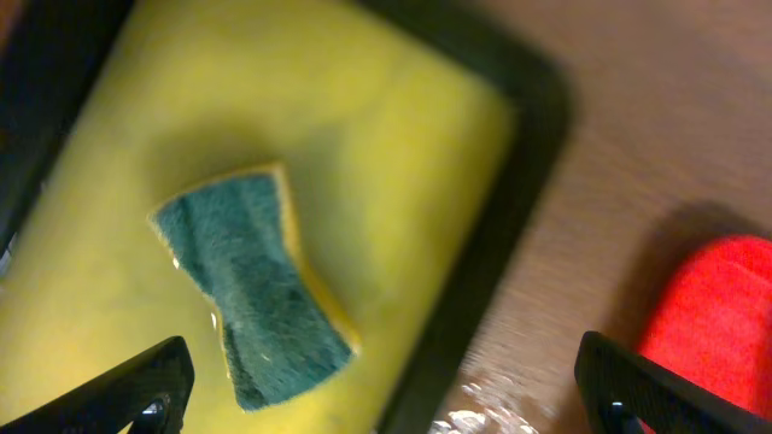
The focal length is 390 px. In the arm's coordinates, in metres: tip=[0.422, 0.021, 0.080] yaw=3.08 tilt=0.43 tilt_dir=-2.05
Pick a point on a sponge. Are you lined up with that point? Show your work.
Sponge: pixel (226, 227)
Where the gripper would land: (350, 277)
Offset right in the image ≈ -0.050 m
Offset up in the image ≈ 0.027 m
Image right, in the arm's axes = (cos(yaw), sin(yaw)) = (cos(3.08), sin(3.08)) = (-0.998, 0.062)
Image up, in the arm's axes = (-sin(yaw), cos(yaw)) = (-0.062, -0.998)
Move = offset right × image right + offset up × image up = -0.050 × (-0.998, 0.062) + 0.027 × (-0.062, -0.998) = (0.048, -0.030) m
Goal = tip + move = (0.422, 0.021) + (0.048, -0.030) = (0.470, -0.009) m
Length of the move = √(0.048² + (-0.030)²) = 0.057 m
Lined up (within 0.02 m)? 0.057 ≥ 0.02, so no
